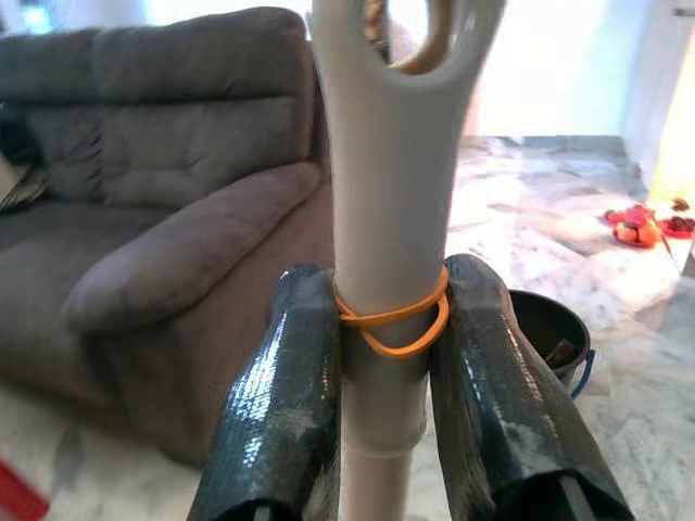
Let me know the depth of the spot at pixel column 345, row 207. Report lengths in millimeters.
Approx. 70 mm
The spot at pixel column 345, row 207 from the spot at pixel column 98, row 404, distance? Report lengths in millimeters.
Approx. 1084 mm
Estimate how far the spot at pixel column 226, row 223 lies from the spot at pixel column 436, row 271 in the physical scene. Report lengths in millimeters.
Approx. 878 mm
